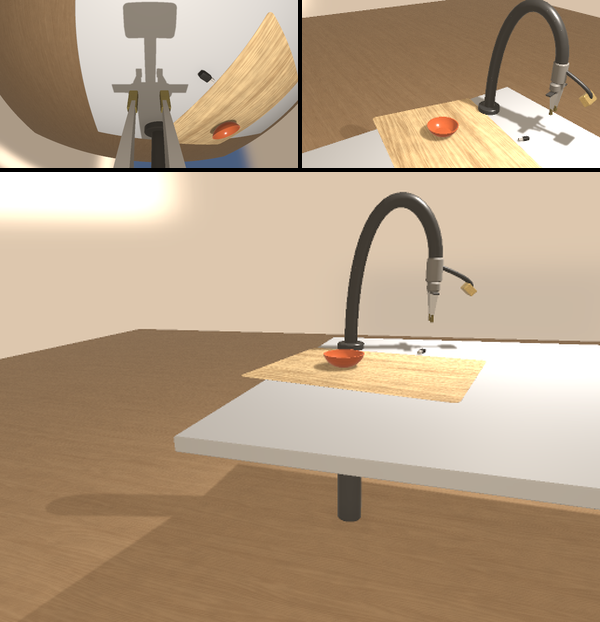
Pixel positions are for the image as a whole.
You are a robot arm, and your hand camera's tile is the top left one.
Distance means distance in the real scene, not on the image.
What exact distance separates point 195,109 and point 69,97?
1.563 m

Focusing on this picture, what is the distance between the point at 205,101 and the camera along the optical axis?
27.9 cm

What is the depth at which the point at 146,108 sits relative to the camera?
0.981ft

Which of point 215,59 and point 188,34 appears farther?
point 215,59

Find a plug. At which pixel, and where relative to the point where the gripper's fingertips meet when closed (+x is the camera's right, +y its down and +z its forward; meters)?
(206, 77), offset (0.108, -0.023, 0.074)

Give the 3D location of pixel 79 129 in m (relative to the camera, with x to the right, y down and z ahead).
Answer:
(-1.396, 0.917, 2.044)

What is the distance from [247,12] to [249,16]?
10 mm

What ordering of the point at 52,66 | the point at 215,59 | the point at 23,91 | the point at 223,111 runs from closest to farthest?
the point at 215,59 → the point at 223,111 → the point at 52,66 → the point at 23,91

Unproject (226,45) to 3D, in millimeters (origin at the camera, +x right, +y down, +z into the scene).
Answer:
(136, -67, 174)

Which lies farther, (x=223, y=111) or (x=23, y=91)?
(x=23, y=91)

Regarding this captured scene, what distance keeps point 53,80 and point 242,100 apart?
5.383 feet

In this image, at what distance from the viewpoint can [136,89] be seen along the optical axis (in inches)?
10.00

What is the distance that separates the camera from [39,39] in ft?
2.500

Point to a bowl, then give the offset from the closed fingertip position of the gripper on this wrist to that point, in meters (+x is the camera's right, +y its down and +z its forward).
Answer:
(225, 131), offset (0.314, 0.182, 0.261)

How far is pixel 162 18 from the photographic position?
6.05 inches

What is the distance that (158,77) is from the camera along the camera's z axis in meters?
0.229

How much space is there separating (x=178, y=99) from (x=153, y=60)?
0.119 meters

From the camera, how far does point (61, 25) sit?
71.2cm

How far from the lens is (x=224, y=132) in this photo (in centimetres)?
39.8
